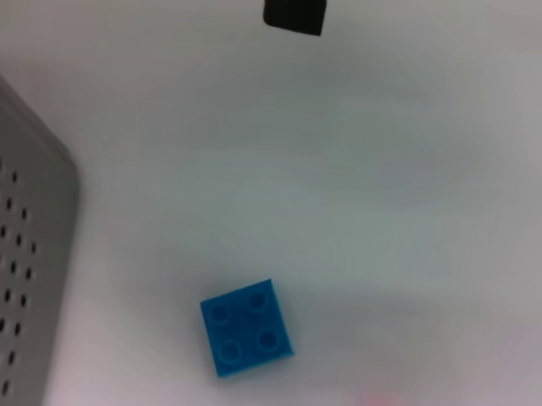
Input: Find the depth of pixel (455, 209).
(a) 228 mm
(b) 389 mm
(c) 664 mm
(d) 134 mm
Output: a
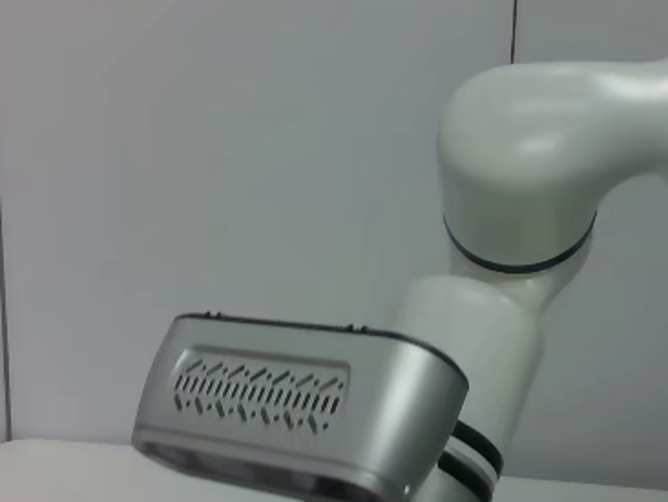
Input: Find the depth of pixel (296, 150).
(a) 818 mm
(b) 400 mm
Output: a
